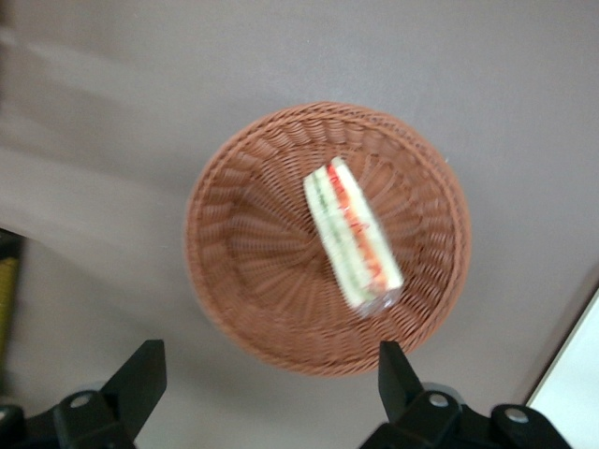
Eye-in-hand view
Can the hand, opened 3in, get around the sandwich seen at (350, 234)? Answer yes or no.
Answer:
Yes
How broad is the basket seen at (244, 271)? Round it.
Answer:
11in
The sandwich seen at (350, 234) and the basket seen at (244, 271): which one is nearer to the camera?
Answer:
The sandwich
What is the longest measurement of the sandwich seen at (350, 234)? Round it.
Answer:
6in
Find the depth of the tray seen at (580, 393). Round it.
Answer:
18in
